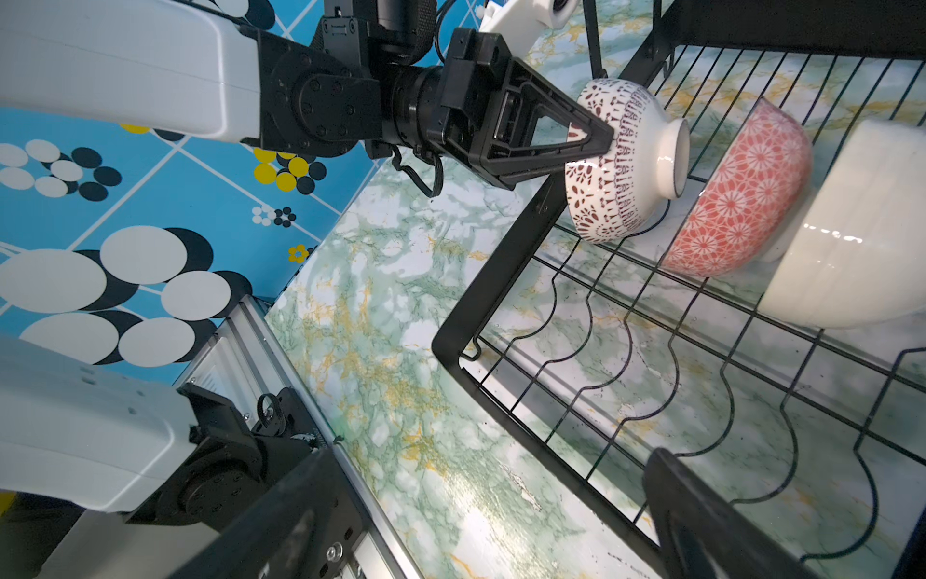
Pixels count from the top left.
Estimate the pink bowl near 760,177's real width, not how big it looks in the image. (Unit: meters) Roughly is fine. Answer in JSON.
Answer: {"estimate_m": 0.05}
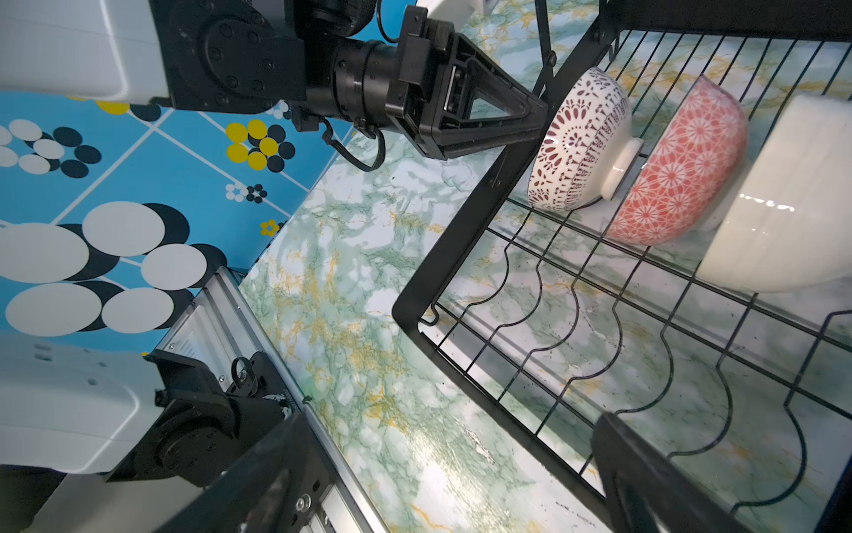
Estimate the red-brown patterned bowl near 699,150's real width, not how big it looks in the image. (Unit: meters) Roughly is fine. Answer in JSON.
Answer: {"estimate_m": 0.05}
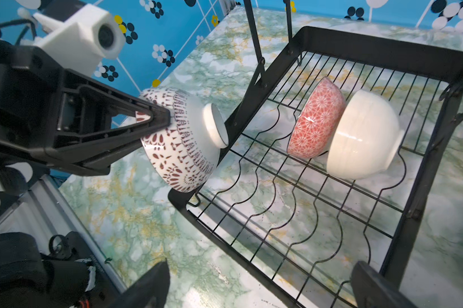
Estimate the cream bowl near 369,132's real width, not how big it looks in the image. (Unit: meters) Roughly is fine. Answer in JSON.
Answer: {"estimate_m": 0.07}
